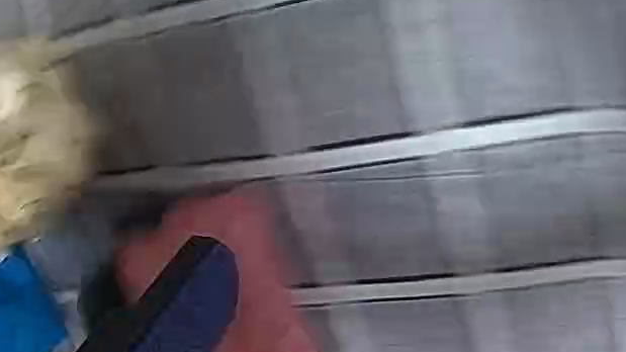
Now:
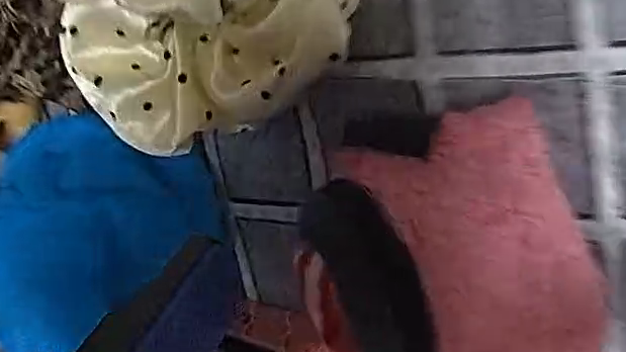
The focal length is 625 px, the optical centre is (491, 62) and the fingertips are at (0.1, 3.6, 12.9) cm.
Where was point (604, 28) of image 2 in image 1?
[296, 137]
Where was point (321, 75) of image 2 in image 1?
[81, 192]
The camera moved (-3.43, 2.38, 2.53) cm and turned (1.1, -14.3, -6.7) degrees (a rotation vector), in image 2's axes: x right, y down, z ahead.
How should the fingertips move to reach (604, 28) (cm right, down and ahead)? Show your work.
Match in image 1: (296, 137)
Lens distortion: small
With the camera's turn undone = (296, 137) rotated by (-1.1, 14.3, 6.7) degrees = (450, 132)
Disparity in x = 450 − 604 = -154 px
Pixels from centre = 450 − 491 = -41 px
Depth = (focal length × move right − pixels from centre × move ahead) ÷ disparity = (625 × (-3.43) − (-41) × 2.53) ÷ (-154) = (-2143.75 − (-103.73)) ÷ (-154) = -2040.02 ÷ (-154) = 13.2 cm
Right of the camera = (x − centre x) × depth ÷ focal length = (604 − 491) × 13.2 ÷ 625 = 2.4 cm
Down from the camera = (y − centre y) × depth ÷ focal length = (28 − 62) × 13.2 ÷ 625 = -0.7 cm
Offset = (right, down, depth) − fingertips = (2.4, -0.7, 13.2) − (0.1, 3.6, 12.9) = (2.3, -4.3, 0.3) cm
Between the fingers? no
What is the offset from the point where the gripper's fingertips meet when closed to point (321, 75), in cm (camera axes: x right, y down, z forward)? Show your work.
Match in image 1: (81, 192)
Lens distortion: too large to triangulate
Depth by eye ≈ 14.9 cm
Right of the camera = (x − centre x) × depth ÷ focal length = (321 − 491) × 14.9 ÷ 625 = -4.1 cm
Down from the camera = (y − centre y) × depth ÷ focal length = (75 − 62) × 14.9 ÷ 625 = 0.3 cm
Offset = (right, down, depth) − fingertips = (-4.1, 0.3, 14.9) − (0.1, 3.6, 12.9) = (-4.2, -3.3, 2.0) cm
Between the fingers? no
